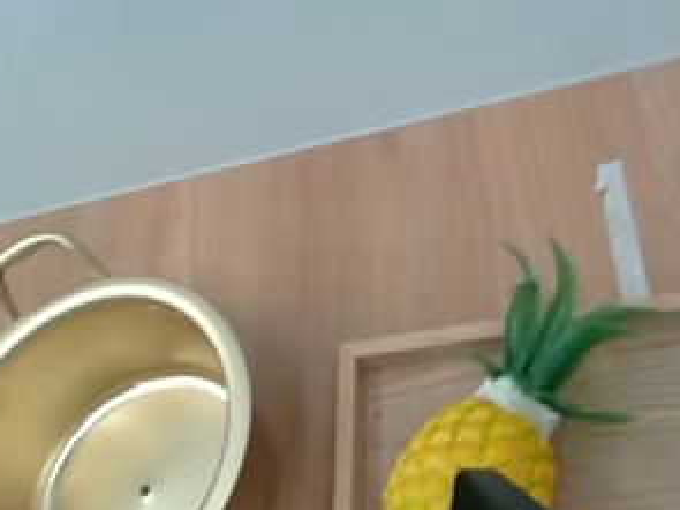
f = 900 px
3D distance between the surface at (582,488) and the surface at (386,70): 0.23 m
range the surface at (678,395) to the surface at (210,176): 0.30 m
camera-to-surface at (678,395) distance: 0.36 m
